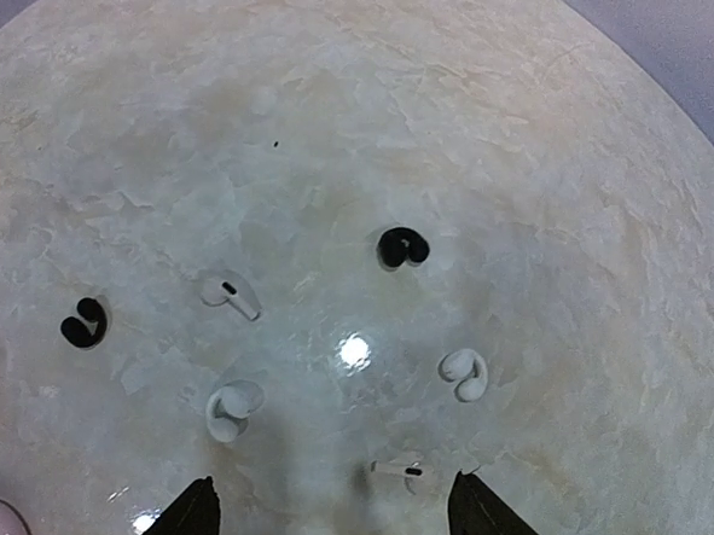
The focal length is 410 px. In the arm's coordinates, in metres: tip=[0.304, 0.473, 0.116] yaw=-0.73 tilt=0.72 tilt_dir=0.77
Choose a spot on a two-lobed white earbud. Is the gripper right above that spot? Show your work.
Two-lobed white earbud: pixel (463, 367)
Going straight down, the gripper lands at: (322, 454)
Gap right in the image ~ 0.072 m
Gap up in the image ~ 0.041 m
Image right, in the arm's axes = (cos(yaw), sin(yaw)) = (cos(-0.73), sin(-0.73)) = (0.745, -0.667)
Image up, in the arm's axes = (-sin(yaw), cos(yaw)) = (0.667, 0.745)
Move = gap right * image right + gap up * image up = 0.072 * (0.745, -0.667) + 0.041 * (0.667, 0.745) = (0.081, -0.017) m
Target = tip + move = (0.304, 0.473) + (0.081, -0.017) = (0.385, 0.456) m
Distance to move = sqrt(0.081**2 + (-0.017)**2) = 0.083 m
Lined up (within 0.02 m)? 0.083 >= 0.02, so no
